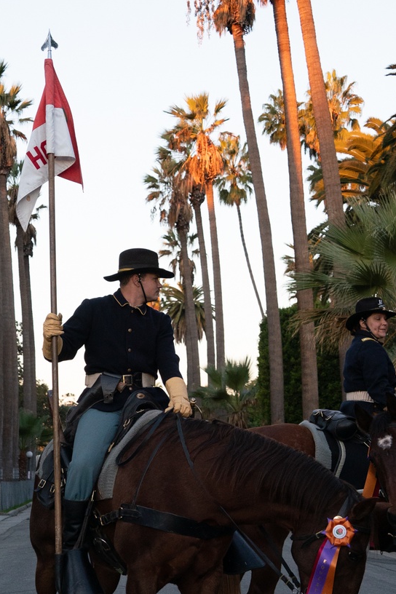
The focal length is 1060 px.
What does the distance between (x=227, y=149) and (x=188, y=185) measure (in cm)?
431

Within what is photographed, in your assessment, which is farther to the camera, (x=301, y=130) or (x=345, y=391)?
(x=301, y=130)

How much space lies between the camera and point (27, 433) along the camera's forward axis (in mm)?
59651

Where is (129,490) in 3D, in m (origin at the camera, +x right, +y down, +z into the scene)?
(-0.37, 1.06, 5.81)

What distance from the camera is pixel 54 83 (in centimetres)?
814

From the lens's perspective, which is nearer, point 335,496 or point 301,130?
point 335,496

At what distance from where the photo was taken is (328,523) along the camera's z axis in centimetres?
533

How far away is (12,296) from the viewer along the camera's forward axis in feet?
147

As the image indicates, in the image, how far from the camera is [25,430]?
5939cm

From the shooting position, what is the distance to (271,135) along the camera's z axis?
54.0m

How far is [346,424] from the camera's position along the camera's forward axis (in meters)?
7.64

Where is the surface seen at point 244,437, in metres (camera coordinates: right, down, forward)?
(0.25, 0.77, 5.82)

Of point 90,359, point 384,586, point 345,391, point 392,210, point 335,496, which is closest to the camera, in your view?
point 335,496

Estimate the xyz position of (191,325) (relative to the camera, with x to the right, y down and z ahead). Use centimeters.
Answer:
(-29, 131, 4833)

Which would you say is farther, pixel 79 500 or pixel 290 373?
pixel 290 373

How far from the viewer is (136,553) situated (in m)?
5.56

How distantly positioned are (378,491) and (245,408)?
135 feet

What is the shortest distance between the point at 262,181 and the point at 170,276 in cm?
3191

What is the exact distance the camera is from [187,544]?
554 centimetres

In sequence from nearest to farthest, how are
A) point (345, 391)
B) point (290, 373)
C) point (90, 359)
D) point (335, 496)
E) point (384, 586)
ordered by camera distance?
point (335, 496)
point (90, 359)
point (345, 391)
point (384, 586)
point (290, 373)

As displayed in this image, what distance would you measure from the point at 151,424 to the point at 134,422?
13cm

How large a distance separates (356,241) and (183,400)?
1269 cm

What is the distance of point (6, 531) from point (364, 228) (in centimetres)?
1349
